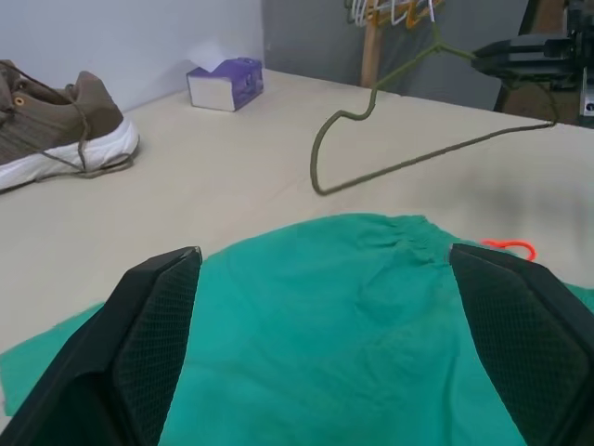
- pixel (258, 263) depth (m): 0.32
- pixel (262, 19) camera range (m): 0.92
- lens-to-pixel (231, 64) distance (m): 0.69
- distant one of pixel (400, 224), pixel (484, 204): pixel (484, 204)
- depth of pixel (14, 128) (m): 0.43
